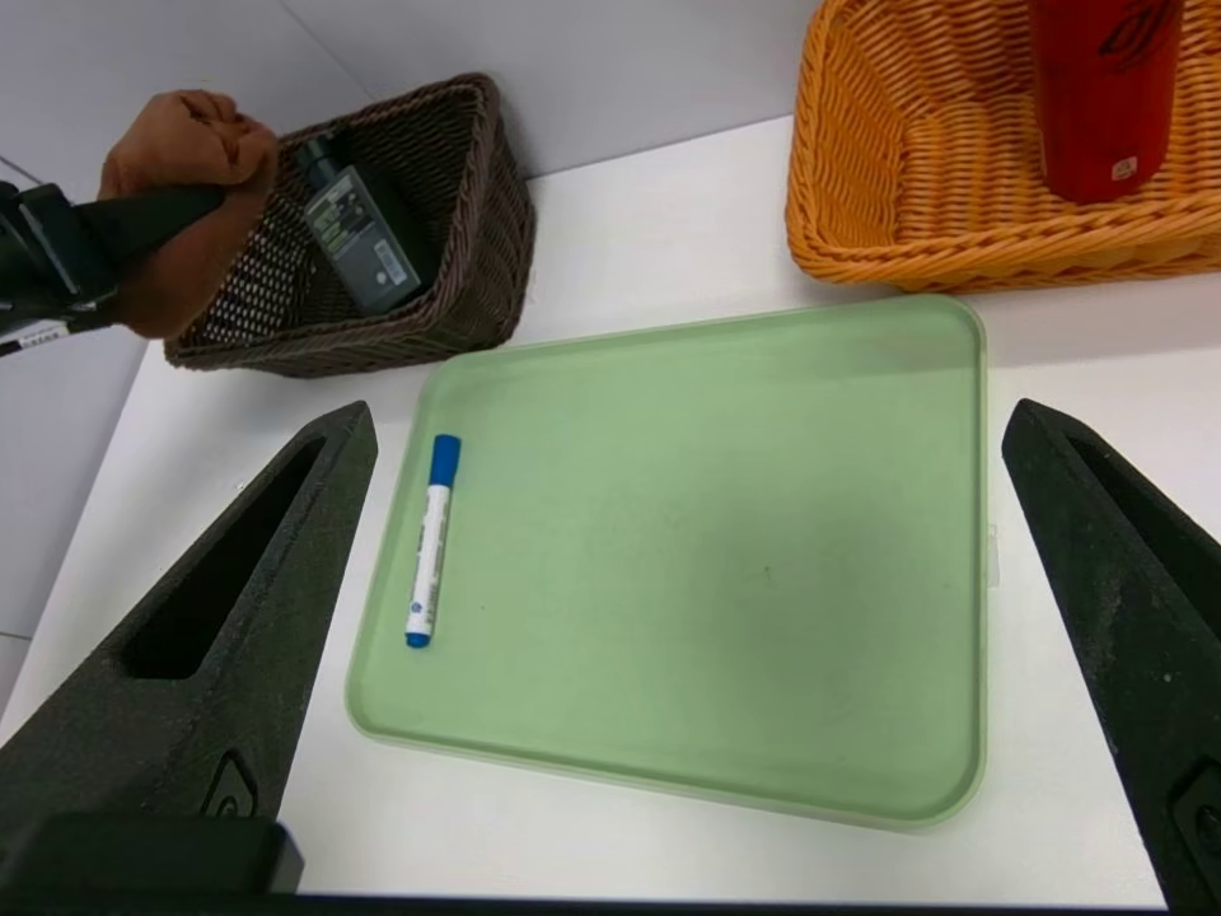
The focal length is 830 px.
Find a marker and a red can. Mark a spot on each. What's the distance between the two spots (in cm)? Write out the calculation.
Marker: at (448, 447), depth ≈ 56.9 cm
Red can: at (1103, 40), depth ≈ 33.1 cm
Offset across the image ≈ 35.1 cm
Depth offset = 56.9 - 33.1 = 23.8 cm
Distance = √(offset across the image² + depth offset²) = √(35.1² + 23.8²) = 42.4 cm
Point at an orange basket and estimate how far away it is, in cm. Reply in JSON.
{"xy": [922, 211], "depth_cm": 47.1}
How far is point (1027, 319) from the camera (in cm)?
42.7
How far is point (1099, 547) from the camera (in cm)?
9.2
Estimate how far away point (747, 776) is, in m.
0.402
